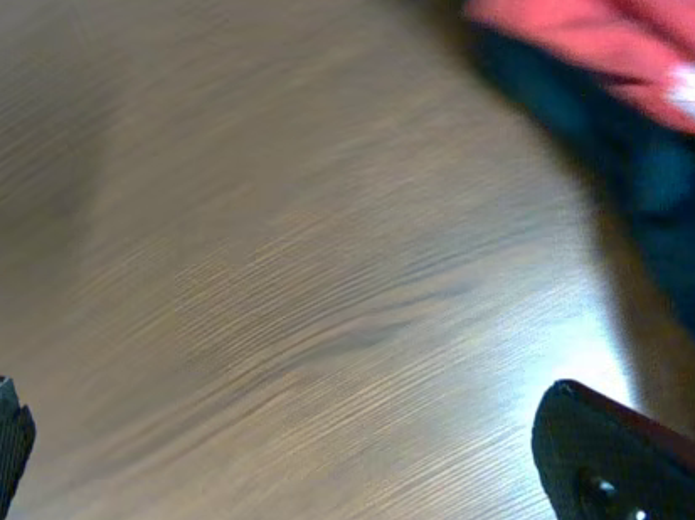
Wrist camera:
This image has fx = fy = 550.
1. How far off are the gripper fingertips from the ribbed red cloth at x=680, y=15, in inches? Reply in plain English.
The straight-line distance between the gripper tips and the ribbed red cloth at x=680, y=15 is 9.0in.
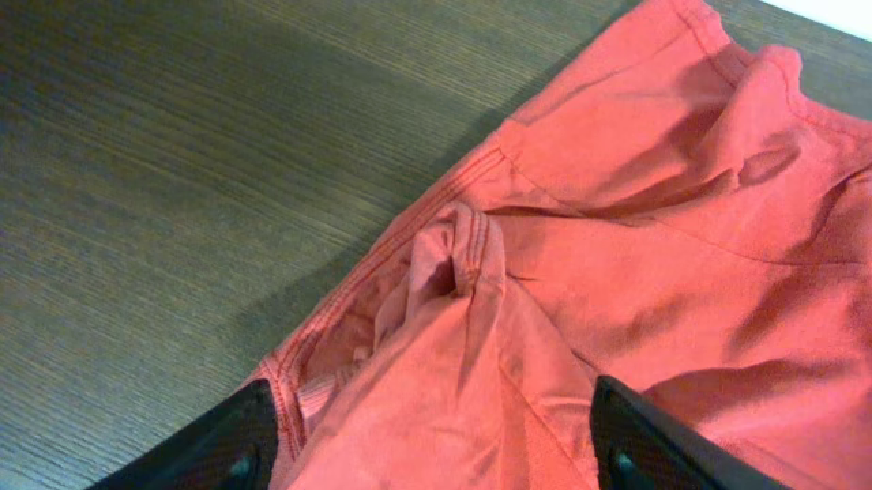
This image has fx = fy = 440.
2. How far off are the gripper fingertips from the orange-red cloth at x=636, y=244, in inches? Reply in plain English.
The straight-line distance between the gripper tips and the orange-red cloth at x=636, y=244 is 6.9in.
